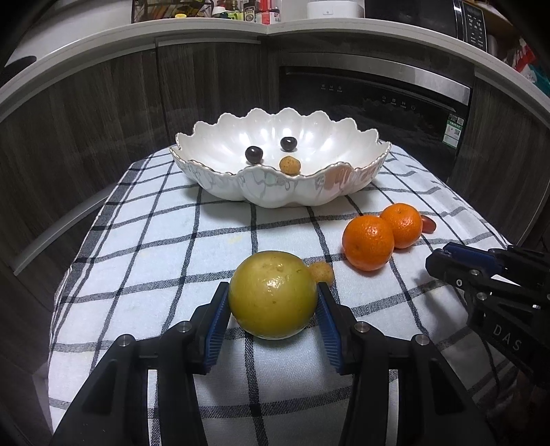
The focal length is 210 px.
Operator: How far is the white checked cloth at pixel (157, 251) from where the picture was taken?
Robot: About 182 mm.
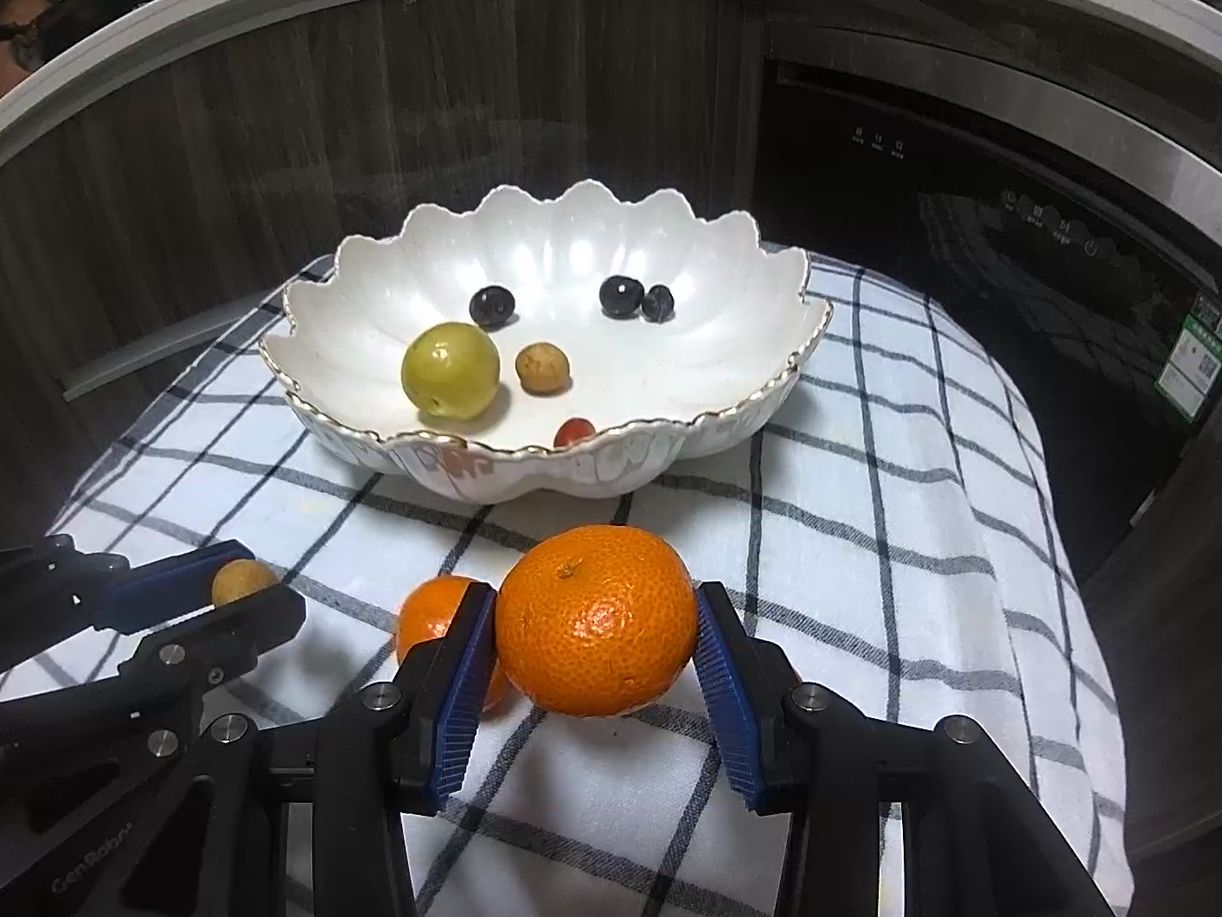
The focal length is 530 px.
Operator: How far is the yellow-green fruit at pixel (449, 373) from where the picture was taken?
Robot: About 233 mm.
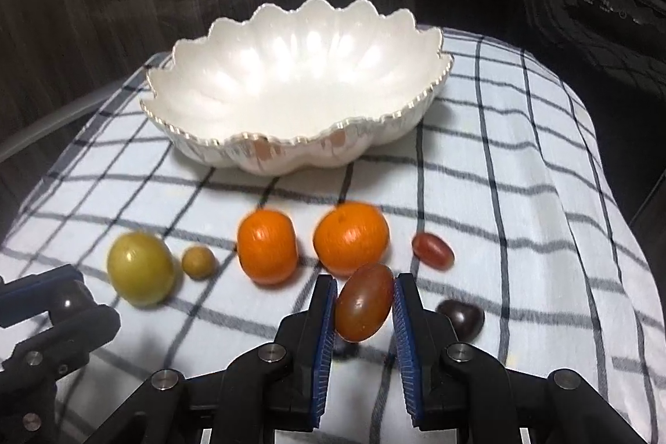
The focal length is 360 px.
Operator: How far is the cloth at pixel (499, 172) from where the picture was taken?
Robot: About 279 mm.
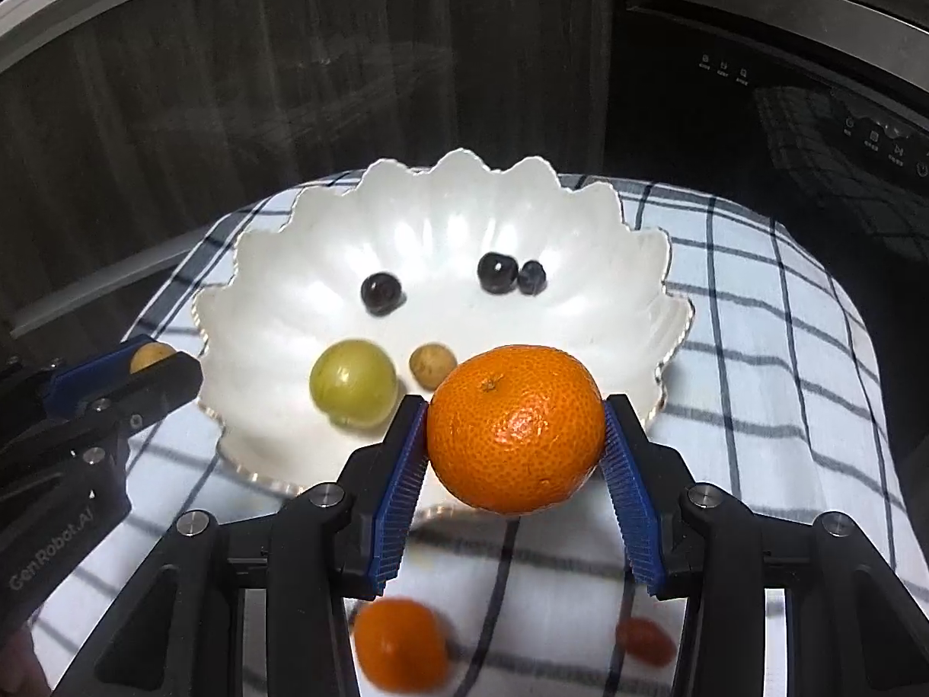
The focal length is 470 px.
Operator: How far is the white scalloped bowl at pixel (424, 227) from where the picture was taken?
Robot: About 358 mm.
